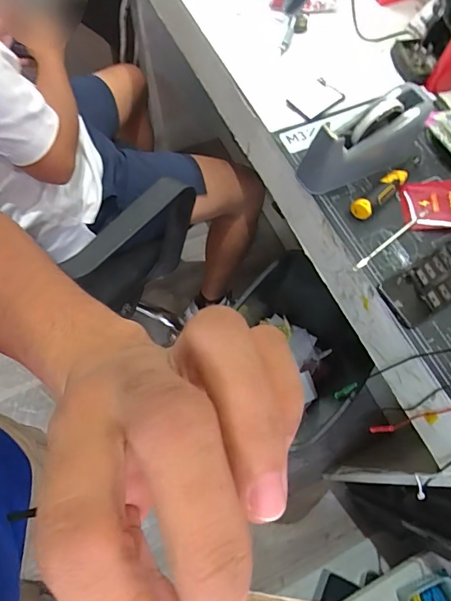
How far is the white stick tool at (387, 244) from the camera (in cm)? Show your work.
Opposite edges: (354, 270), (415, 220)
Physical size across the view: about 12.1 cm
Apparent size = sqrt((415 - 354)^2 + (270 - 220)^2) = 79 px
Focal length: about 410 px
Distance = focal length * physical size / apparent size = 410 * 12.1 / 79 = 62.8 cm
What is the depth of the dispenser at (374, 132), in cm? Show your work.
Opposite edges: (296, 176), (433, 103)
Physical size across the view: about 24.2 cm
Apparent size = sqrt((433 - 296)^2 + (176 - 103)^2) = 155 px
Distance = focal length * physical size / apparent size = 410 * 24.2 / 155 = 64.0 cm
